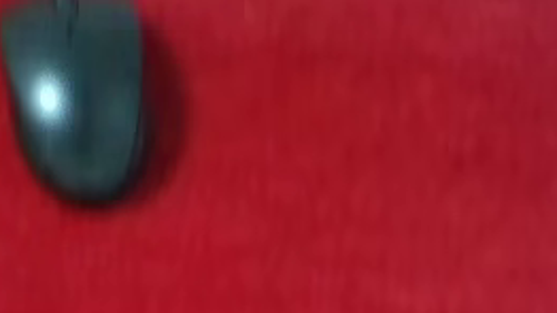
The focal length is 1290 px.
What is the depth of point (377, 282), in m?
0.47
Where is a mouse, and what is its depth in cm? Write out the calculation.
Pixel: (71, 41)
Edge pixels: (11, 102), (142, 90)
Span in pixels = √((142 - 11)² + (102 - 90)²) = 132 px
True span ≈ 5.0 cm
Depth = focal length · true span / span in pixels = 1290 · 5.0 / 132 = 48.9 cm
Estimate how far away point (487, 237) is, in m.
0.48
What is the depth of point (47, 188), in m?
0.49
